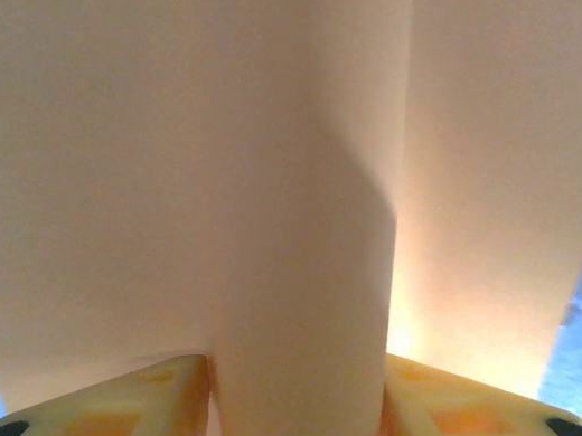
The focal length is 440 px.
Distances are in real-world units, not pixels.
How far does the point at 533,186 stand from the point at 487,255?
1.8cm

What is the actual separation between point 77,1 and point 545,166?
0.315ft

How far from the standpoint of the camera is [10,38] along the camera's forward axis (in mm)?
71

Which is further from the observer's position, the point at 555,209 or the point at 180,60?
the point at 555,209

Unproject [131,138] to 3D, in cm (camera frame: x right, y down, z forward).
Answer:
(-2.9, -1.5, 8.0)

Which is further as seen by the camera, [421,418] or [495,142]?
[495,142]

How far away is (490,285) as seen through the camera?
105 mm

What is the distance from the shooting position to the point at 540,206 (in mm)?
98

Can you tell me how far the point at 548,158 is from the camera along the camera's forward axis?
94 millimetres

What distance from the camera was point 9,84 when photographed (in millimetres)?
74

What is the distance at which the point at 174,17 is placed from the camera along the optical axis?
2.88 inches

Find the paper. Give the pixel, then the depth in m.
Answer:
(251,168), 0.081 m

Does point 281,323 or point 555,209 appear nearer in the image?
point 281,323

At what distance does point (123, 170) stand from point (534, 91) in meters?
0.082

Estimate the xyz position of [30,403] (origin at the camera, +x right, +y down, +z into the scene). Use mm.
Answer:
(-61, 43, 100)

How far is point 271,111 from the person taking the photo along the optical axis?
7.9 centimetres

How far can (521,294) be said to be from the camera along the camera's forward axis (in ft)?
0.352

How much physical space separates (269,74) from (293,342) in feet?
0.154
